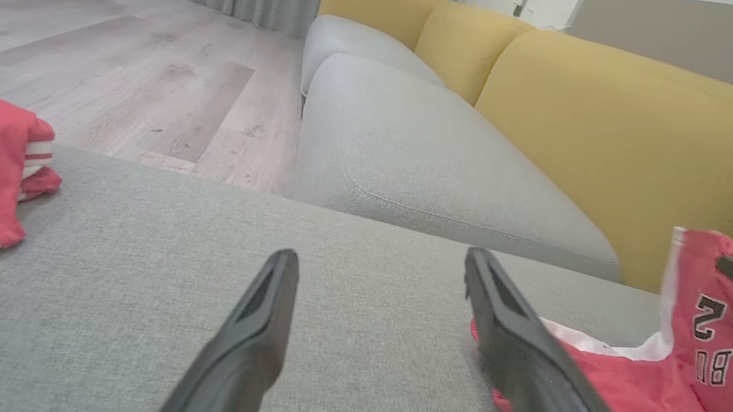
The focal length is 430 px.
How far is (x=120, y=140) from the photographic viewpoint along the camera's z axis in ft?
3.838

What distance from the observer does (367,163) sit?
0.687m

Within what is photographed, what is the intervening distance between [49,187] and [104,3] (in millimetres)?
2632

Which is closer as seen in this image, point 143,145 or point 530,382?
point 530,382

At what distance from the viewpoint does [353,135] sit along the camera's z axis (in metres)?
0.788

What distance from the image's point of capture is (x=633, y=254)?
78.0cm

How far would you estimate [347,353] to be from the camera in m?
0.267

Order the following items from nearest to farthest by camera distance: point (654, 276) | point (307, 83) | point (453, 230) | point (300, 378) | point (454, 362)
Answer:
point (300, 378), point (454, 362), point (453, 230), point (654, 276), point (307, 83)

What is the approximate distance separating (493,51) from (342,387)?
1652mm

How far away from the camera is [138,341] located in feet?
0.747

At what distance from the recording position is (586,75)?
3.555 ft

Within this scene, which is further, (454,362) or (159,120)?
(159,120)

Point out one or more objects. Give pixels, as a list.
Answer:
- lifted garment (694, 393)

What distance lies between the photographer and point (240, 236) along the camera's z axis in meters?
0.344

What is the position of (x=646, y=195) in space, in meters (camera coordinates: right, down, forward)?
(0.536, -0.020, 0.795)

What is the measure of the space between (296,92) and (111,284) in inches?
78.47

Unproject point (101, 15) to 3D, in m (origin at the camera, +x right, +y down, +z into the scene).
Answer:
(-1.312, -0.948, 2.159)

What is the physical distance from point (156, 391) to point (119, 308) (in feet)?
0.203
